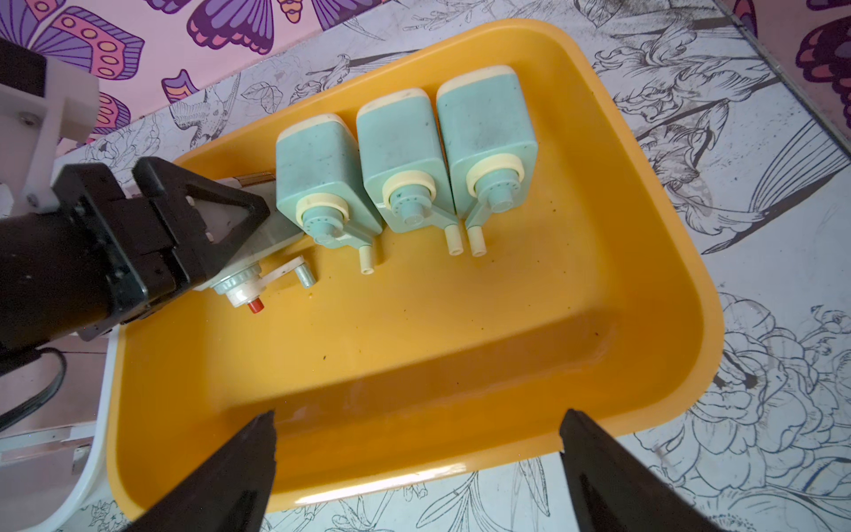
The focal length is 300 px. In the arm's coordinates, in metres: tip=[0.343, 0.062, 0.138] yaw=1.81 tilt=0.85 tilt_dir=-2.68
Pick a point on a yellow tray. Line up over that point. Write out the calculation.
Yellow tray: pixel (460, 359)
Going straight down, the gripper lands at: (462, 404)
Offset right in the picture ≈ -0.001 m
Offset up in the picture ≈ 0.028 m
Picture right, in the arm's axes = (cos(yaw), sin(yaw)) = (cos(1.81), sin(1.81)) = (-0.237, 0.972)
Picture up, in the arm's axes = (-sin(yaw), cos(yaw)) = (-0.972, -0.237)
Move = offset right × picture right + offset up × picture up = -0.001 × (-0.237, 0.972) + 0.028 × (-0.972, -0.237) = (-0.027, -0.008) m
New position = tip + move = (0.343, 0.062) + (-0.027, -0.008) = (0.316, 0.054) m
Distance to move = √((-0.027)² + (-0.008)²) = 0.028 m
Lined up already (within 0.02 m)? 0.028 ≥ 0.02, so no
